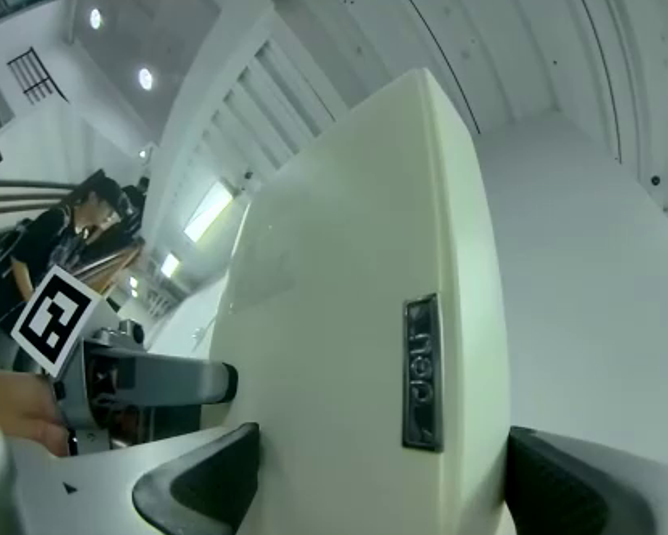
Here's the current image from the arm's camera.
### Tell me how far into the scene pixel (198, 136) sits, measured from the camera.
It's 2.14m away.

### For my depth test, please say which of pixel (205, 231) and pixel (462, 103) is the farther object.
The more distant is pixel (205, 231).

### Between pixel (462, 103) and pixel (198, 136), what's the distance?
Somewhere around 2.24m.

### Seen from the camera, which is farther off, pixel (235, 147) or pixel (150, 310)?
Pixel (150, 310) lies farther out.

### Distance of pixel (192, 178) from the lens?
2.67m, roughly.

